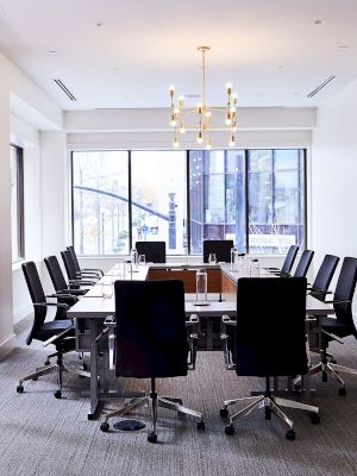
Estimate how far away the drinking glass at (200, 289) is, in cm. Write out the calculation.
Edge pixels: (201, 268), (201, 305)
True size ≈ 27.9 cm
Apparent size = 305 - 268 = 37 px
Focal length ≈ 600 px
Depth = focal length × true size / apparent size = 600 × 27.9 / 37 = 452.4 cm
